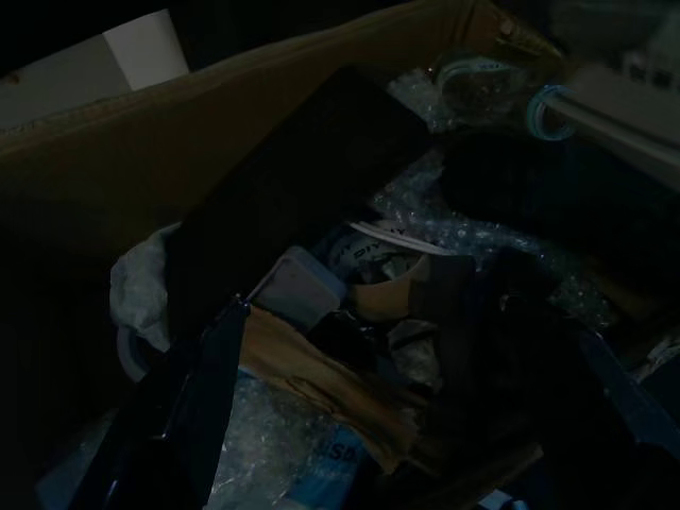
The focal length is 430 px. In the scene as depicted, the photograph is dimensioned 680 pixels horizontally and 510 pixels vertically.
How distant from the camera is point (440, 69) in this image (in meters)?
0.372

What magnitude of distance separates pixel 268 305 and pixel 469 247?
0.147m

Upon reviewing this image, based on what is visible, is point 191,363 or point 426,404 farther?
point 426,404

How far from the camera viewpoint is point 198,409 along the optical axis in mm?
76

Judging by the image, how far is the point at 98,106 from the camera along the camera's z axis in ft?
1.011

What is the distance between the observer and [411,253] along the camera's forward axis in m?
0.294

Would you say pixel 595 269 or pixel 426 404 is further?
pixel 595 269

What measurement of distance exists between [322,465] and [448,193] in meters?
0.215

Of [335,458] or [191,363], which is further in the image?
[335,458]

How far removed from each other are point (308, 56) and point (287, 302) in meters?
0.201

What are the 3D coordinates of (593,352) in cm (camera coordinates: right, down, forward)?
(4.5, 1.8, 7.9)

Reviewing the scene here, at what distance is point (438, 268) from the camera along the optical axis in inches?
9.44

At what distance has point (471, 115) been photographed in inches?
13.89

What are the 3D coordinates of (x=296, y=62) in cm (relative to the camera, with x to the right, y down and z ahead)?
(-3.7, -15.5, 35.3)

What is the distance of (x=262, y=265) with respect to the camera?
30.6 cm

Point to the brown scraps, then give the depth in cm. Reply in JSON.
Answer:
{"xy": [319, 373], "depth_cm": 26.5}

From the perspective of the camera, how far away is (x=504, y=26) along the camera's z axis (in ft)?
1.239

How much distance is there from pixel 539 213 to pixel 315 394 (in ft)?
0.672
